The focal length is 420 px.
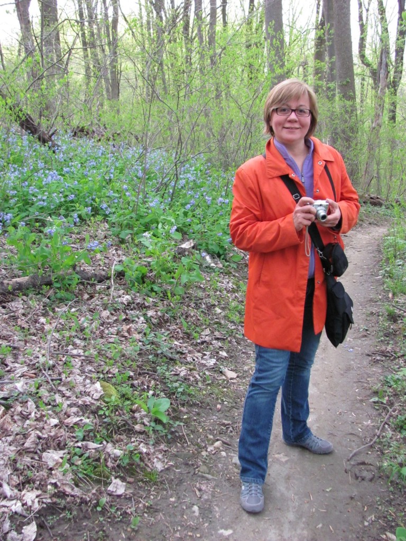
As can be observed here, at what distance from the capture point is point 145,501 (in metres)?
2.25

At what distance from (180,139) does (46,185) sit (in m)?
2.04

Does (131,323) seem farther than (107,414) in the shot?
Yes

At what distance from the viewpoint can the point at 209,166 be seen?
8555mm

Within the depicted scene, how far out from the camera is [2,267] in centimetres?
389

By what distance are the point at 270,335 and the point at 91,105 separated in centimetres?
724

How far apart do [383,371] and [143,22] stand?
17.6 ft

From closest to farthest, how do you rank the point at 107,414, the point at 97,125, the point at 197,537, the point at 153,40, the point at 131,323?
the point at 197,537, the point at 107,414, the point at 131,323, the point at 153,40, the point at 97,125

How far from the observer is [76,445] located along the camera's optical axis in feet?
7.71

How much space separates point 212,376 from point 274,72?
6.49 meters

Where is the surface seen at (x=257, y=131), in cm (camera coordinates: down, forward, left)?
(-252, 761, -98)

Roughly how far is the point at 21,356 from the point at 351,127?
10540 millimetres

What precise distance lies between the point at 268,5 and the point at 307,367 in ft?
33.6

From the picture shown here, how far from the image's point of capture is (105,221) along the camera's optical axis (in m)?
5.55

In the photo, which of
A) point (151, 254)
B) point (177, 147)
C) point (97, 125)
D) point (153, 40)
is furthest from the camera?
point (97, 125)

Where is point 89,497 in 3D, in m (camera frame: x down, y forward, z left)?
(1.14, 2.12, 0.57)

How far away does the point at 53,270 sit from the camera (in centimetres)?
384

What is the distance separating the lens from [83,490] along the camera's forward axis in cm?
215

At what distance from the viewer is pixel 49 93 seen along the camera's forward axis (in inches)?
269

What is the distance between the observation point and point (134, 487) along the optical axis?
230cm

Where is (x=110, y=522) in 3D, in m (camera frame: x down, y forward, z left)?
(1.24, 2.07, 0.46)

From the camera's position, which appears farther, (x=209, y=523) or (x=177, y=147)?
(x=177, y=147)
